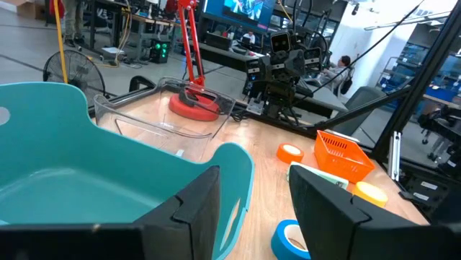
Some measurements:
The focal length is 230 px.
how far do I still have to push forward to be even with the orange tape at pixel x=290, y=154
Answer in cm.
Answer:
38.5
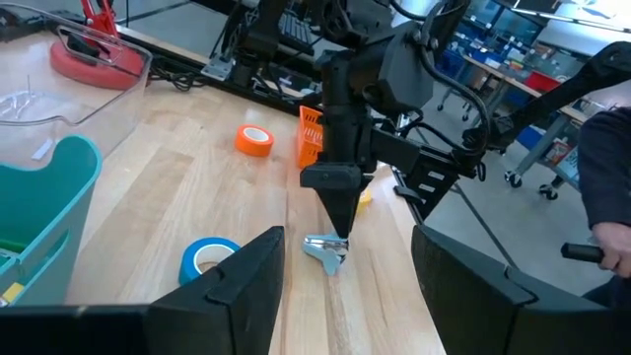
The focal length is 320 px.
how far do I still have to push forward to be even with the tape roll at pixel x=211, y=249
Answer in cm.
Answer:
16.7
